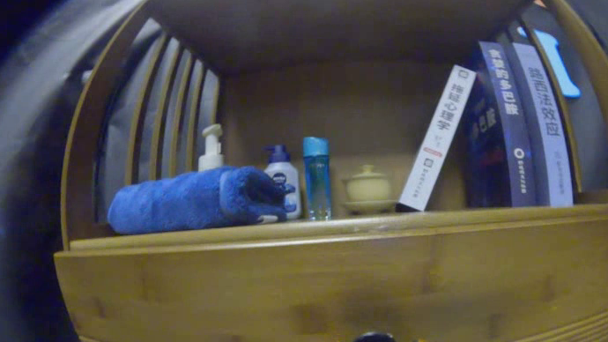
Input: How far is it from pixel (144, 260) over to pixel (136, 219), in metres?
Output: ~0.102 m
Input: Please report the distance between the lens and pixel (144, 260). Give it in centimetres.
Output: ~16.9 cm
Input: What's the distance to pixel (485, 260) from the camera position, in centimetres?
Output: ~13.2 cm
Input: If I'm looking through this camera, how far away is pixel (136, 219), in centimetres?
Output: ~25.2 cm
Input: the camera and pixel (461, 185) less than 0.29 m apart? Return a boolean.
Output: false
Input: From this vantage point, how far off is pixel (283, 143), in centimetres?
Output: ~56.0 cm
